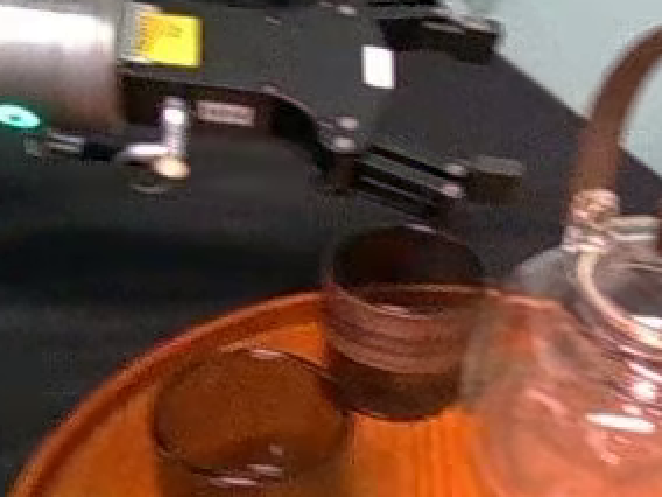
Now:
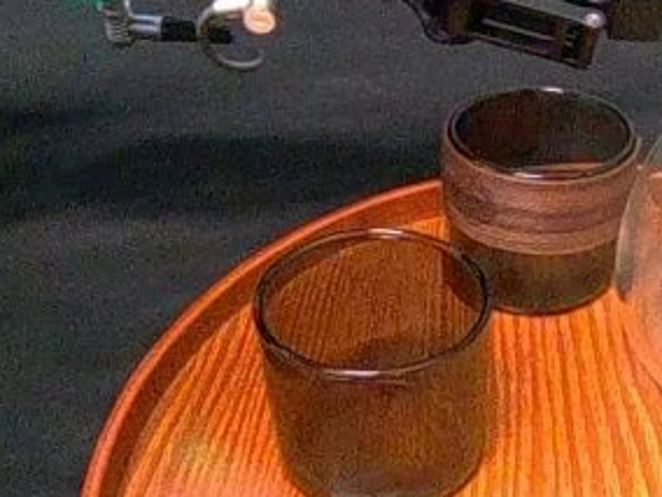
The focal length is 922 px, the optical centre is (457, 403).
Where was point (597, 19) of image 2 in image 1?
[456, 190]
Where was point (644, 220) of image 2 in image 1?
[487, 356]
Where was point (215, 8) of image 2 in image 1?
[133, 151]
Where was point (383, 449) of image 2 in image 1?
out of view
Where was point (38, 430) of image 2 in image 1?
out of view
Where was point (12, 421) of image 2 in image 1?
out of view
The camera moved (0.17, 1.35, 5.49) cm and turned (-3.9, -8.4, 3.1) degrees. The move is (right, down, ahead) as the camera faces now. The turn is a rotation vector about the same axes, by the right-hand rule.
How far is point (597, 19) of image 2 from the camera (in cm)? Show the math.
Same point in image 1: (456, 190)
Lens distortion: small
Corrected for the turn = (456, 190) rotated by (3.9, 8.4, -3.1) degrees = (580, 117)
Disparity in y = 117 − 19 = 98 px
Pixels from centre = 117 − 403 = -286 px
Depth = (focal length × move down − pixels from centre × move ahead) / disparity = (922 × 1.35 − (-286) × 5.49) / 98 = (1244.7 − (-1570.14)) / 98 = 2814.84 / 98 = 28.7 cm
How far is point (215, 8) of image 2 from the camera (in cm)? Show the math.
Same point in image 1: (133, 151)
Lens distortion: small
Corrected for the turn = (133, 151) rotated by (3.9, 8.4, -3.1) degrees = (259, 108)
Disparity in y = 108 − 8 = 100 px
Pixels from centre = 108 − 403 = -295 px
Depth = (focal length × move down − pixels from centre × move ahead) / disparity = (922 × 1.35 − (-295) × 5.49) / 100 = (1244.7 − (-1619.55)) / 100 = 2864.25 / 100 = 28.6 cm
